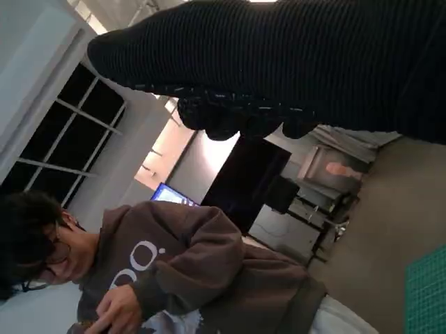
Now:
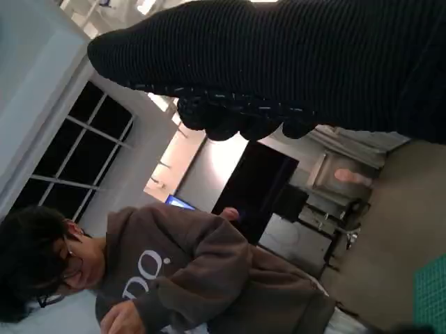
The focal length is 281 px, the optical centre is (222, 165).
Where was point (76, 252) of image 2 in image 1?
[65, 238]
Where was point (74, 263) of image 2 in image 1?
[62, 249]
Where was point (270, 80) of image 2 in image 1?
on the gripper
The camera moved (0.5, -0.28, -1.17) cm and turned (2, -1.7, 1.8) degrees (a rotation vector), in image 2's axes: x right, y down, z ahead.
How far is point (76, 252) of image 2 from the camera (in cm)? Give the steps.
In image 1: (65, 238)
Lens distortion: small
With the camera's turn undone = (65, 238) rotated by (-2, 1.7, -1.8) degrees = (77, 252)
Parallax in x = 77 − 76 = 1 px, too small to triangulate
Depth by eye ≈ 62.3 cm
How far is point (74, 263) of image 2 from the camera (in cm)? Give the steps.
In image 1: (62, 249)
Lens distortion: small
With the camera's turn undone = (62, 249) rotated by (-2, 1.7, -1.8) degrees = (74, 263)
Parallax in x = 74 − 74 = 0 px, too small to triangulate
Depth by eye ≈ 61.3 cm
